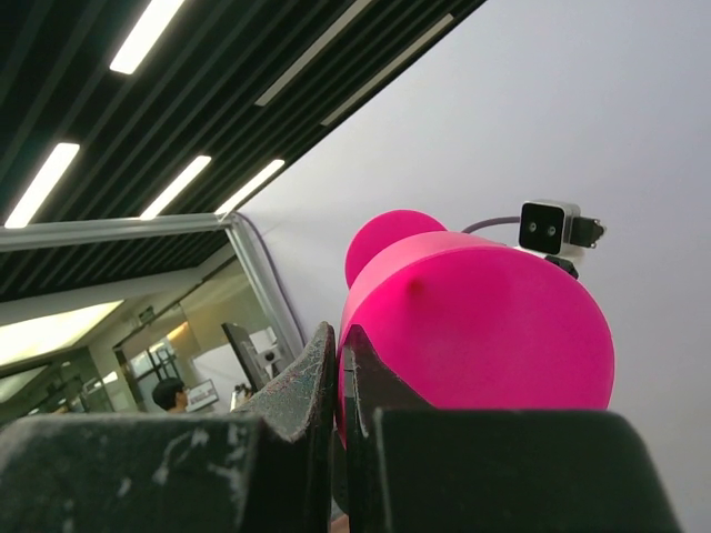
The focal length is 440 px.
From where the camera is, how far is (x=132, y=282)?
444.6cm

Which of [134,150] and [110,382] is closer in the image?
[134,150]

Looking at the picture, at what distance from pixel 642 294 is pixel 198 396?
357.9cm

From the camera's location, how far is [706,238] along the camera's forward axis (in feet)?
1.951

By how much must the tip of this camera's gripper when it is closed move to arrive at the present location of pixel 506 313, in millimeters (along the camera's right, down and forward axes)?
(56, -5, 3)

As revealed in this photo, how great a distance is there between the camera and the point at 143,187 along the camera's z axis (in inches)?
119.08

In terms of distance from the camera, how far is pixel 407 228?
0.895ft

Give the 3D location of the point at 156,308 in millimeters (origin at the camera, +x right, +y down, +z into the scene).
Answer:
(-2143, 408, 4660)

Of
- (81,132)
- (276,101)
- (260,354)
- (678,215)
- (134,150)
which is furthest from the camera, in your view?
(276,101)

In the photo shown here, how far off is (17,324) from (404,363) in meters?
4.791

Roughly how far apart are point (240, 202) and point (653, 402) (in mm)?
3798

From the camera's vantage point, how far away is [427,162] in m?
0.788

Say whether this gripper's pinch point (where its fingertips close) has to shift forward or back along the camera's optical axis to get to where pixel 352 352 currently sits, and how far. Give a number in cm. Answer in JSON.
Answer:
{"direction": "back", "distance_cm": 3.8}

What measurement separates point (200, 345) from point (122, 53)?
3.372m

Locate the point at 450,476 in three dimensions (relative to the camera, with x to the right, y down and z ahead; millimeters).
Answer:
(7, 15, 31)

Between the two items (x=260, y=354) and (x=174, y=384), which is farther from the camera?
(x=174, y=384)

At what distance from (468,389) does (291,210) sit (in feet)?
2.802

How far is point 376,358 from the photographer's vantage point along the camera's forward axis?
4.24 inches

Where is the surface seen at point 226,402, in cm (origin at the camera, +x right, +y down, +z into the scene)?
(-111.7, 114.4, 374.8)

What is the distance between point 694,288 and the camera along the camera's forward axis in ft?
2.004

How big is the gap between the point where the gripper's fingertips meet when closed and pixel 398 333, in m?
0.023

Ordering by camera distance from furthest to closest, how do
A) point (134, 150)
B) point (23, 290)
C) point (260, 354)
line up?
point (23, 290) > point (134, 150) > point (260, 354)

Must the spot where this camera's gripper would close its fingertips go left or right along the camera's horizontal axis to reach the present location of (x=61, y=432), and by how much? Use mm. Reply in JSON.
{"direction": "left", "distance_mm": 19}

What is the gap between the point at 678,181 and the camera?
1.969ft

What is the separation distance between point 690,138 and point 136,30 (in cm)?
199.4

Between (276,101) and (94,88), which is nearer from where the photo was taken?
(94,88)

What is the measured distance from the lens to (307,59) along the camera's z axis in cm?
256.1
